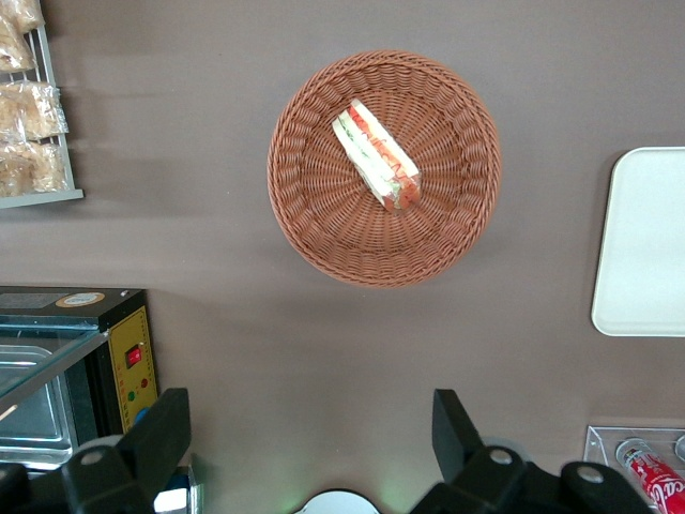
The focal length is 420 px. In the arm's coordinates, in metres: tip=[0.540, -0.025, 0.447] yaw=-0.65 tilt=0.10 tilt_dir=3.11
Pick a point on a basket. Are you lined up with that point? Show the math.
Basket: pixel (329, 214)
Going straight down, the gripper lands at: (360, 229)
Gap right in the image ≈ -0.045 m
Gap up in the image ≈ 0.023 m
Image right, in the arm's axes = (cos(yaw), sin(yaw)) = (cos(-0.65), sin(-0.65)) = (0.796, -0.605)
Image up, in the arm's axes = (-sin(yaw), cos(yaw)) = (0.605, 0.796)
Move = gap right * image right + gap up * image up = -0.045 * (0.796, -0.605) + 0.023 * (0.605, 0.796) = (-0.022, 0.046) m
New position = tip + move = (0.540, -0.025) + (-0.022, 0.046) = (0.518, 0.021) m
Distance to move = sqrt((-0.022)^2 + 0.046^2) = 0.051 m
Lined up (within 0.02 m)? 0.051 >= 0.02, so no
